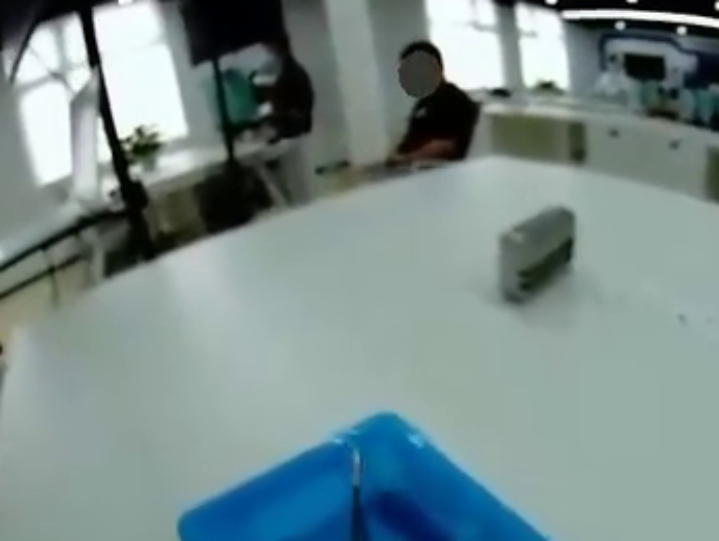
The z-distance from the camera to the surface at (370,529) is 0.202 m.
The distance between the lens and the surface at (607,369) is 0.298 m.
The surface at (699,487) lies at a distance from the surface at (506,246) of about 0.267 m.
The distance between the camera and the surface at (541,140) comes out to 3.272 m.
The camera is separated from the surface at (699,487) by 0.182 m.
